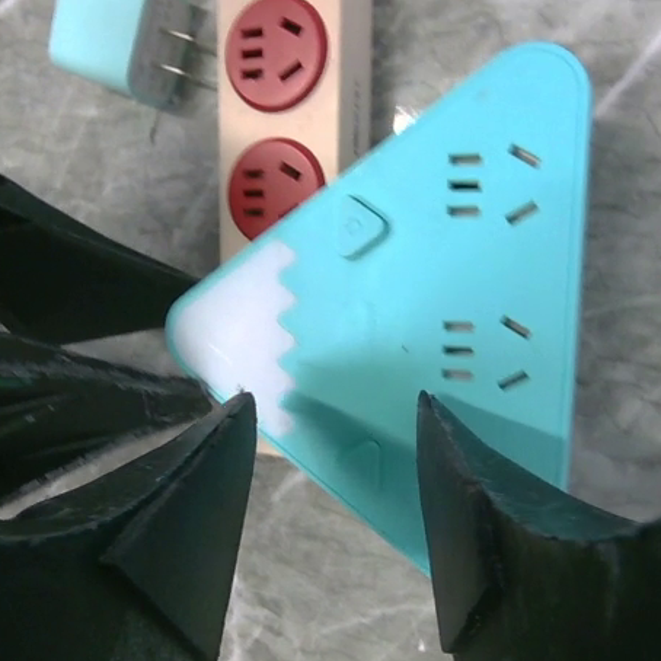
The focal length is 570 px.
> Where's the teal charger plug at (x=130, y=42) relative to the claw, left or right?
left
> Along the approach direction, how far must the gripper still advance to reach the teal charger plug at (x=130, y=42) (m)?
0.136
